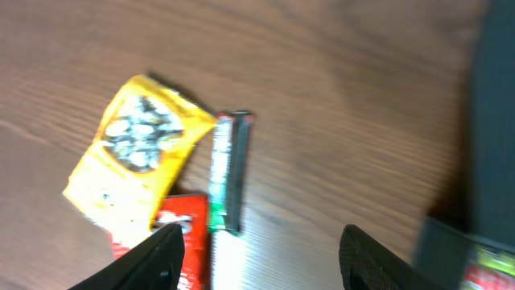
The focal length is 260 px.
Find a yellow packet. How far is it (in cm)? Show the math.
Location: (154, 124)
Edges: (96, 223), (175, 91)
Size in pixels = √((175 - 96)² + (223 - 91)²) = 154 px
Real size ≈ 17.0 cm
Depth = focal length · real size / size in pixels = 260 · 17.0 / 154 = 28.7 cm
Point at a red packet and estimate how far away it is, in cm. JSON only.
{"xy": [183, 210], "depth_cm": 28.7}
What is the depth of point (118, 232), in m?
0.28
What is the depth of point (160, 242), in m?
0.08
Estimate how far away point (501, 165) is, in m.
0.21
